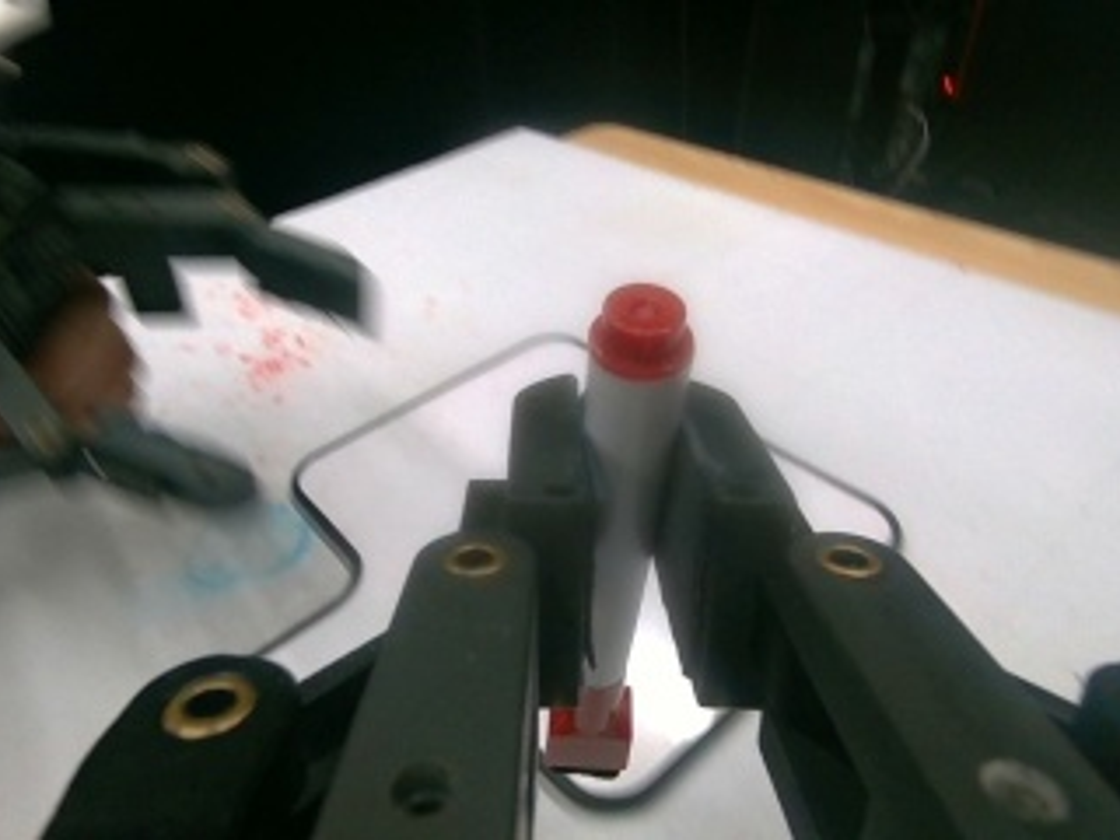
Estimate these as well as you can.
**Question:** The red cap at pixel (642, 341): how wide?
**Answer:** 1.0 cm

